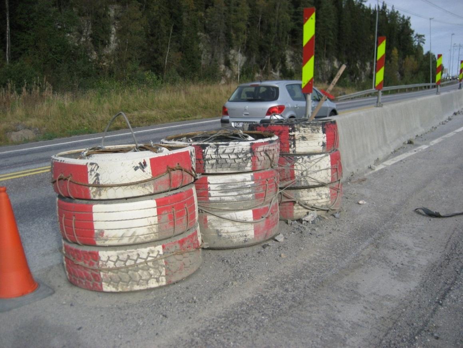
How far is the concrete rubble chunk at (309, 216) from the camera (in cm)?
540.6
